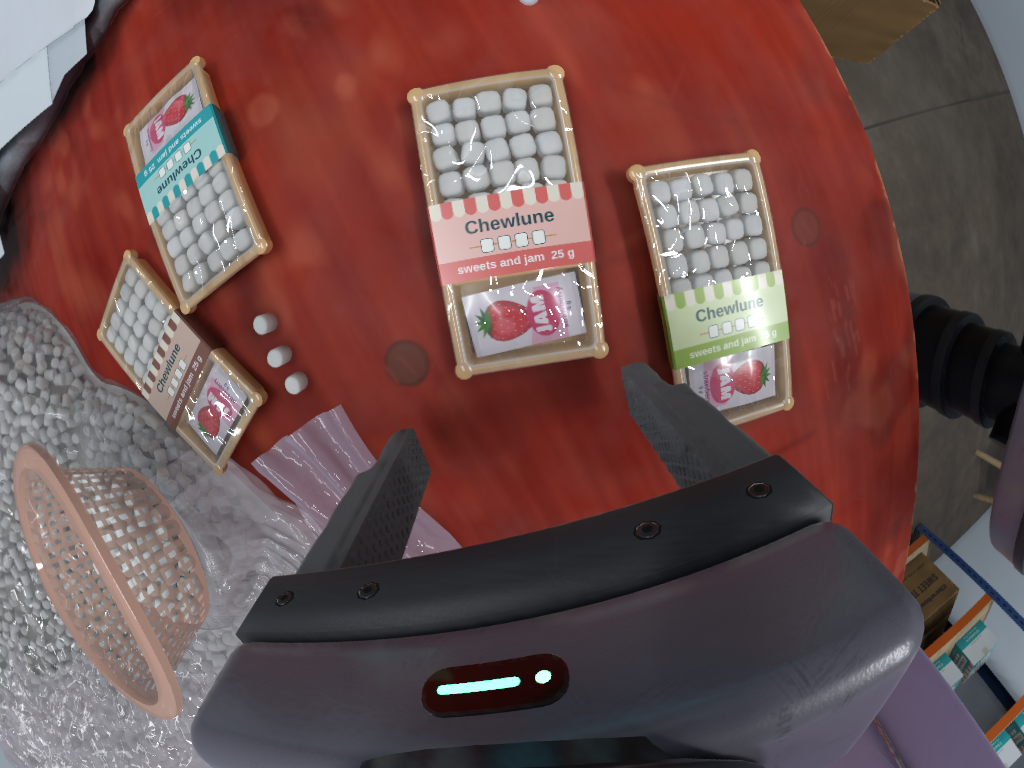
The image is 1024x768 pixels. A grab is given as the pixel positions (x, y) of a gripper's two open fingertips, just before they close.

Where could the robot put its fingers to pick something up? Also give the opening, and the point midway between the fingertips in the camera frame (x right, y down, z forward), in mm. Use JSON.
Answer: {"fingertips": [[413, 237], [605, 206]], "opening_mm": 90, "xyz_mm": [-1, -75, 184]}

